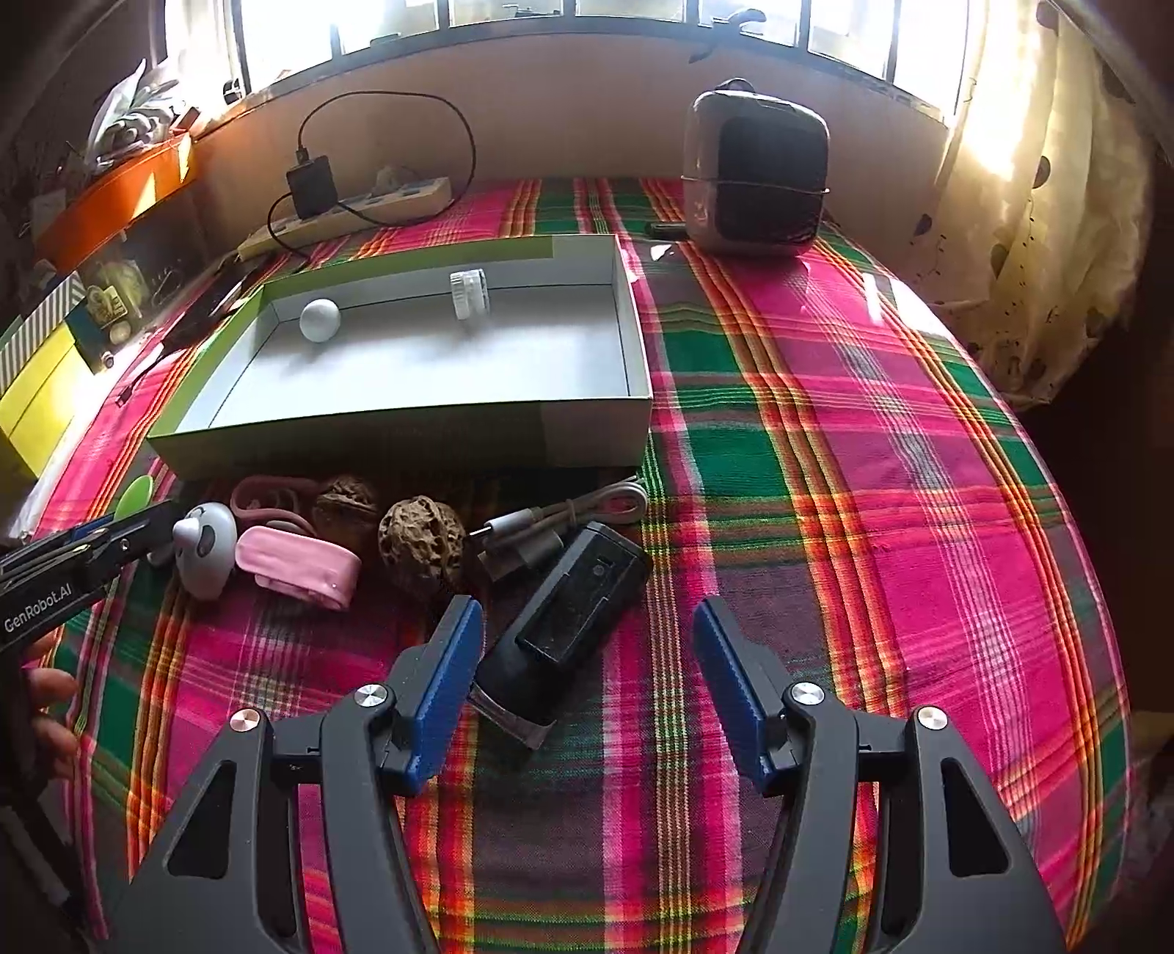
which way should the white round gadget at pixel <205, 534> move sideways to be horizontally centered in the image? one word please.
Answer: right
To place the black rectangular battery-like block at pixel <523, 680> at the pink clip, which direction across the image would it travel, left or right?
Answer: left
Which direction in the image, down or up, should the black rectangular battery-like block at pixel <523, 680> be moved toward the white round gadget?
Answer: up
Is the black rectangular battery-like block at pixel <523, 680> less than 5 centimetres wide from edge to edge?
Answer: yes
